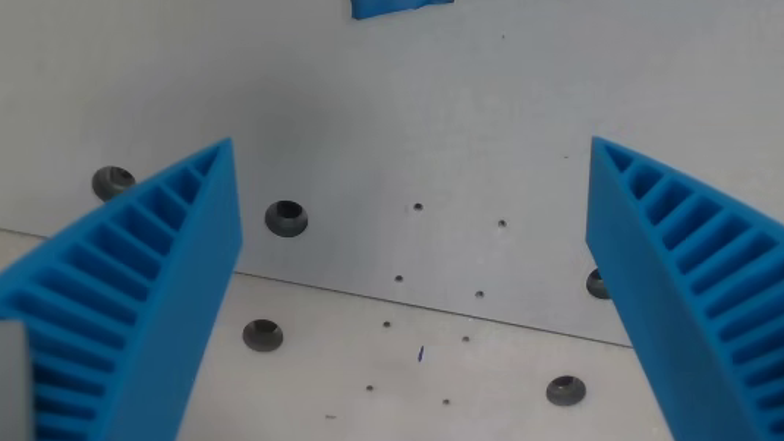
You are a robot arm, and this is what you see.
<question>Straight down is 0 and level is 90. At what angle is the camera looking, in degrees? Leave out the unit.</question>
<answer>30</answer>
